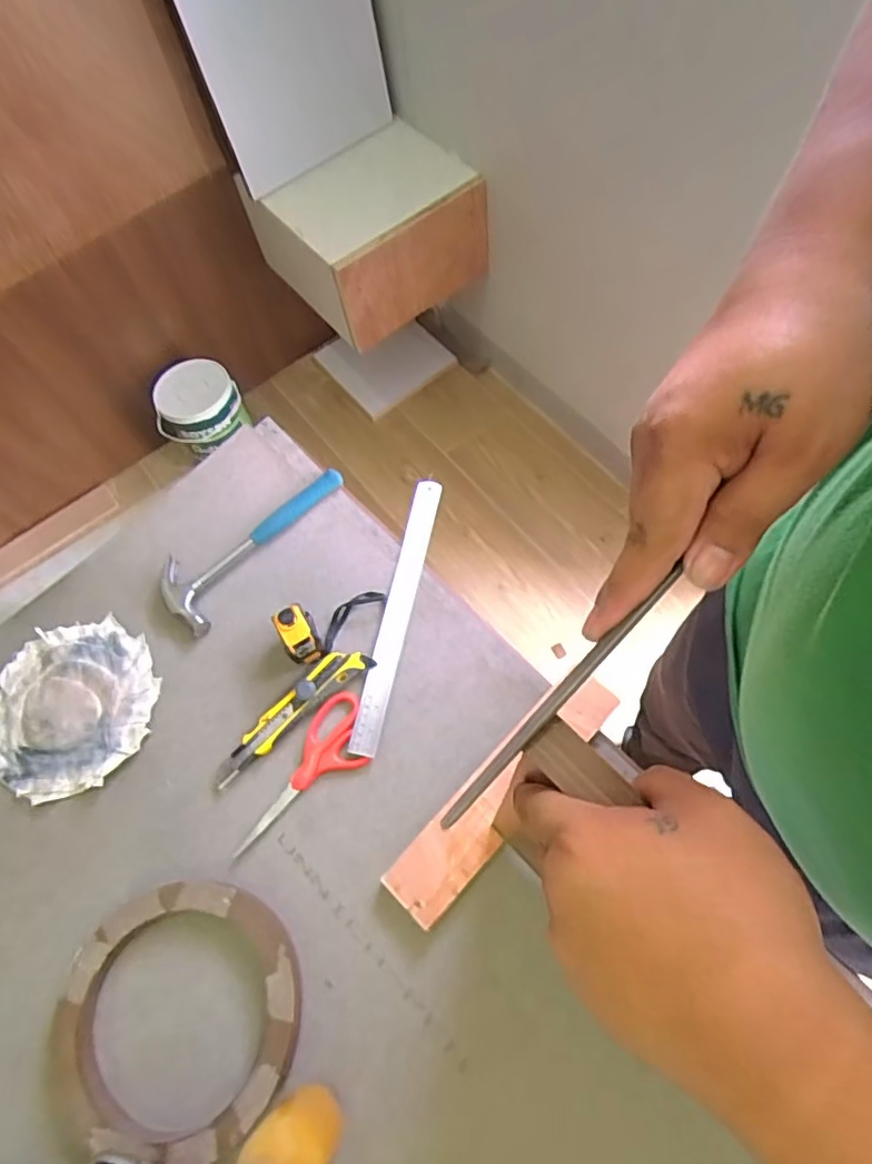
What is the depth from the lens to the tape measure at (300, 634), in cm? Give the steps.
Edges: (285, 606), (311, 663)
True size parallel to the image plane: about 6.5 cm
Apparent size = sqrt((311 - 285)^2 + (663 - 606)^2) = 63 px
Focal length: about 630 px
Distance = focal length * true size / apparent size = 630 * 6.5 / 63 = 65.0 cm
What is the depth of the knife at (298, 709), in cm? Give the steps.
Edges: (217, 785), (369, 656)
True size parallel to the image plane: about 20.1 cm
Apparent size = sqrt((369 - 217)^2 + (785 - 656)^2) = 199 px
Distance = focal length * true size / apparent size = 630 * 20.1 / 199 = 63.6 cm
